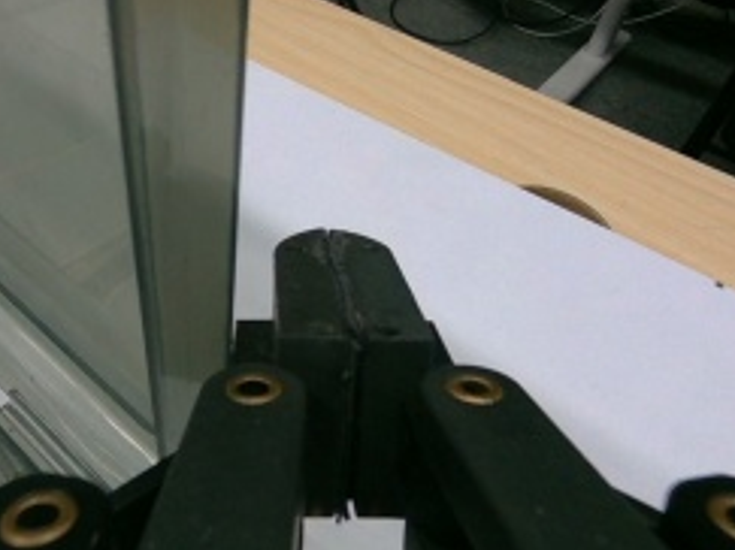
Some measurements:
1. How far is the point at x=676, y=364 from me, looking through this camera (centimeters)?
20 centimeters
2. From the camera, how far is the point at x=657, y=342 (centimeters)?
21 centimeters
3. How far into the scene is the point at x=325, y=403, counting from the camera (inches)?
3 inches
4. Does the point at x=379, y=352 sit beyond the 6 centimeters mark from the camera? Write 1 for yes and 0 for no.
1
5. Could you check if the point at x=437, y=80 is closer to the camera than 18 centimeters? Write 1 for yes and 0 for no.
0
